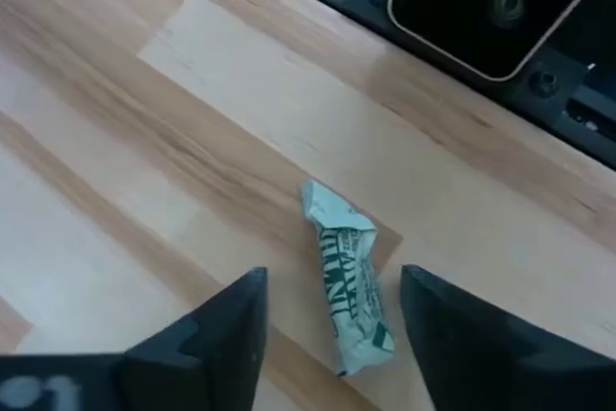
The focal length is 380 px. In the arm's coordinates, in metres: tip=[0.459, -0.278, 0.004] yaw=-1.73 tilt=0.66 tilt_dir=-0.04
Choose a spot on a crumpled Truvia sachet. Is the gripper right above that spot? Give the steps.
Crumpled Truvia sachet: at (349, 294)
Where the gripper would land: (338, 284)
Offset right in the image ≈ 0.003 m
Offset up in the image ≈ -0.005 m
Image right, in the arm's axes = (cos(yaw), sin(yaw)) = (cos(-1.73), sin(-1.73)) = (-0.159, -0.987)
Image up, in the arm's axes = (-sin(yaw), cos(yaw)) = (0.987, -0.159)
Move = offset right × image right + offset up × image up = 0.003 × (-0.159, -0.987) + (-0.005) × (0.987, -0.159) = (-0.005, -0.002) m
New position = tip + move = (0.459, -0.278) + (-0.005, -0.002) = (0.454, -0.280) m
Distance to move = √((-0.005)² + (-0.002)²) = 0.005 m
Lined up (within 0.02 m)? 0.005 < 0.02, so yes
